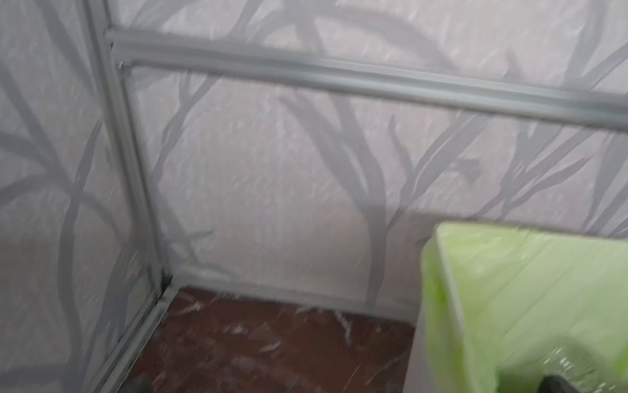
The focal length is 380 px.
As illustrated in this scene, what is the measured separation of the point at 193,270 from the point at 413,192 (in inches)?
16.79

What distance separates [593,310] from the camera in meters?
0.376

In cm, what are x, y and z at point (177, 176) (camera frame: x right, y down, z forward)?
(-21.3, -3.0, 63.5)

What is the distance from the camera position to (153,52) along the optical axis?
51.2 cm

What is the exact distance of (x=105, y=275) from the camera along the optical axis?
24.16 inches

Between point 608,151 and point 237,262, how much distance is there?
603 mm

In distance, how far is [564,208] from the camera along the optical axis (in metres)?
0.541

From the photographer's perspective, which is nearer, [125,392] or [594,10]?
[125,392]

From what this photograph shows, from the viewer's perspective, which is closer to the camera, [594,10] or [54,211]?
[594,10]

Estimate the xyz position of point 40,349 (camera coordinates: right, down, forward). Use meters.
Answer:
(-0.336, 0.176, 0.519)

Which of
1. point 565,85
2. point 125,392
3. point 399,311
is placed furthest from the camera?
point 399,311

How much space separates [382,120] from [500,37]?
0.175 metres

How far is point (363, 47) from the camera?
47.9 cm

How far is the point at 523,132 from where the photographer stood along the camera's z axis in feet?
1.625

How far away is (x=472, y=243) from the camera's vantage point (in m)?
0.351

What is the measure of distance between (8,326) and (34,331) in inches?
1.58

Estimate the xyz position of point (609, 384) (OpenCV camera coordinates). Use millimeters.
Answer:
(340, 201, 421)

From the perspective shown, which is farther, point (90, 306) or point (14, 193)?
point (90, 306)

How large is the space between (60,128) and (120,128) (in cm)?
8.8

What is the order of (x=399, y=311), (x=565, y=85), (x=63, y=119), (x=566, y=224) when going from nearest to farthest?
1. (x=565, y=85)
2. (x=63, y=119)
3. (x=566, y=224)
4. (x=399, y=311)

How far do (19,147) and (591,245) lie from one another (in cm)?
59.1

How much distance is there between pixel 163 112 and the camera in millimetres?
578

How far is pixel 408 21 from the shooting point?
1.487ft
